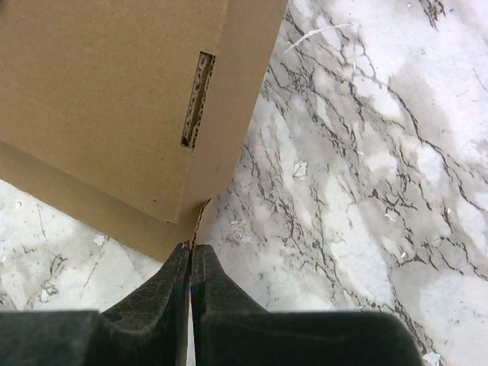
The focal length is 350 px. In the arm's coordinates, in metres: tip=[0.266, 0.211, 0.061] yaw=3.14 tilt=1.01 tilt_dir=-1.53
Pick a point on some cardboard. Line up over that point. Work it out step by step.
Cardboard: pixel (124, 92)
Going straight down, the gripper lands at: (201, 251)
Gap right in the picture ~ -0.019 m
Gap up in the picture ~ 0.053 m
Picture right, in the arm's axes = (cos(yaw), sin(yaw)) = (cos(3.14), sin(3.14)) = (-1.000, 0.002)
Picture up, in the arm's axes = (-sin(yaw), cos(yaw)) = (-0.002, -1.000)
Move = gap right * picture right + gap up * picture up = -0.019 * (-1.000, 0.002) + 0.053 * (-0.002, -1.000) = (0.019, -0.053) m
Target = tip + move = (0.266, 0.211) + (0.019, -0.053) = (0.285, 0.158) m
Distance to move = sqrt(0.019**2 + (-0.053)**2) = 0.056 m
Already lined up (within 0.02 m)? 0.056 >= 0.02, so no
